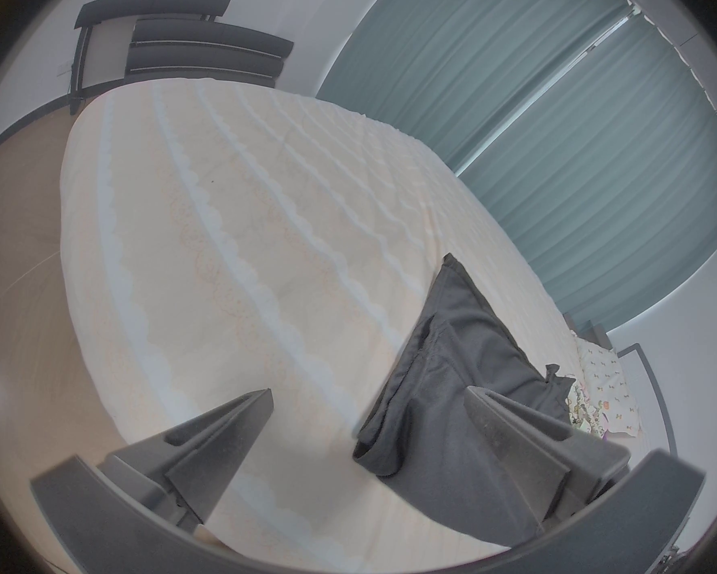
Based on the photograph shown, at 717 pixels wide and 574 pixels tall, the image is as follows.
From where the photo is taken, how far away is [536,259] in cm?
124.6

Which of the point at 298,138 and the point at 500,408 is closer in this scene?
the point at 500,408

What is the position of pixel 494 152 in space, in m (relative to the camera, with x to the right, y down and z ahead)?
(0.916, -0.924, 1.116)

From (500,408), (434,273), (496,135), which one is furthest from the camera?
(496,135)

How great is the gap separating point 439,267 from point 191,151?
343 mm

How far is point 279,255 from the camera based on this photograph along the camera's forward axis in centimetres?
16.3

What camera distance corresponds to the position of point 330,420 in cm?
11.9

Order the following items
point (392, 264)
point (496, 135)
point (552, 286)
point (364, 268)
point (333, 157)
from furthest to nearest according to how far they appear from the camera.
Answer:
point (552, 286) → point (496, 135) → point (333, 157) → point (392, 264) → point (364, 268)

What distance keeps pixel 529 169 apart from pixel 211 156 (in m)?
1.676

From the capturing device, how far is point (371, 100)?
55.30 inches

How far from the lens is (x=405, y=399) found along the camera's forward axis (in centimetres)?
13.7

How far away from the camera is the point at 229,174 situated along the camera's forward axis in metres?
0.177

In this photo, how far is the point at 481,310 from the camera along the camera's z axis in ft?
0.915

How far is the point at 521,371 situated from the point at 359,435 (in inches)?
12.55

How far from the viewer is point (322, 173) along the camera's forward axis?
10.53 inches

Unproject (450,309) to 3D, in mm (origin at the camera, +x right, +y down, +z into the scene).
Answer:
(110, 27, 236)

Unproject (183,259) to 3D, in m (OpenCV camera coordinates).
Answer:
(-0.119, -0.019, 0.118)

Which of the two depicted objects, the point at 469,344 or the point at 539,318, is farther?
the point at 539,318

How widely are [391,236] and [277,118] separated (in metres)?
0.302

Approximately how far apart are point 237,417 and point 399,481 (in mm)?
113

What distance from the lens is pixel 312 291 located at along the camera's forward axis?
0.534 ft

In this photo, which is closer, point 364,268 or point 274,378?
point 274,378

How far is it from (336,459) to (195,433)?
0.092 metres
